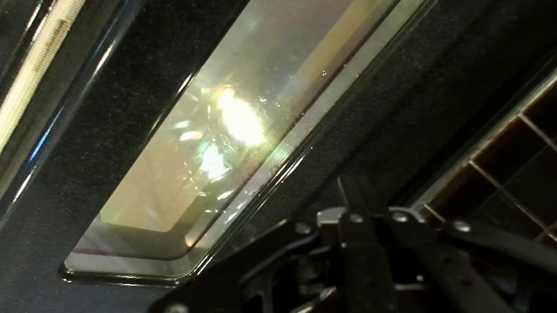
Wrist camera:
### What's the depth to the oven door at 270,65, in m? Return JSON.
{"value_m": 0.363}

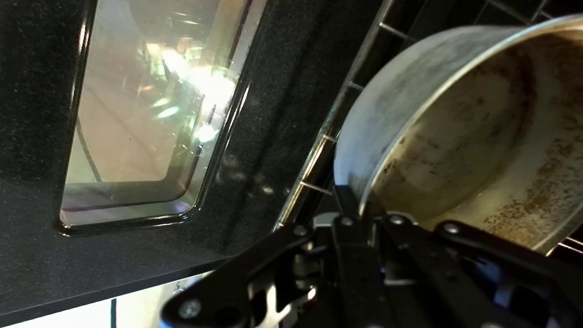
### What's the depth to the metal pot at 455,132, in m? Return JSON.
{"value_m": 0.214}

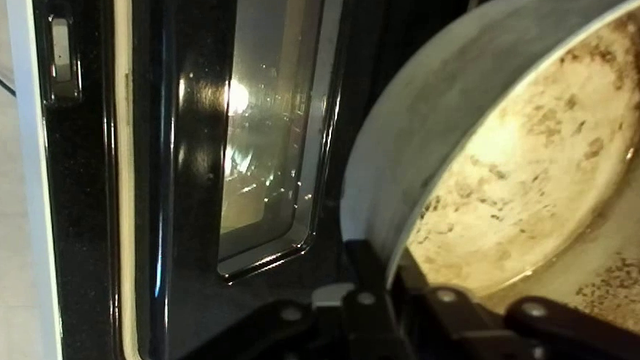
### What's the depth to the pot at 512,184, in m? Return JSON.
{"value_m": 0.227}

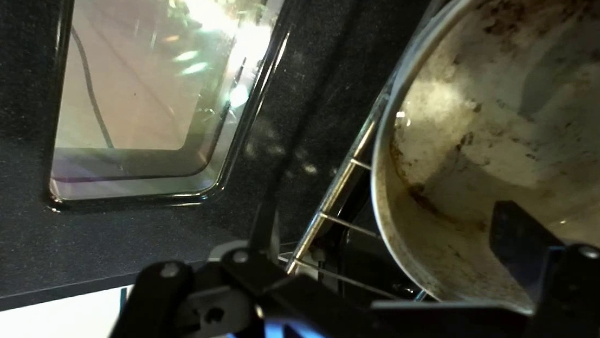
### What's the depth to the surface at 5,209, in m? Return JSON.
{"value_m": 0.265}

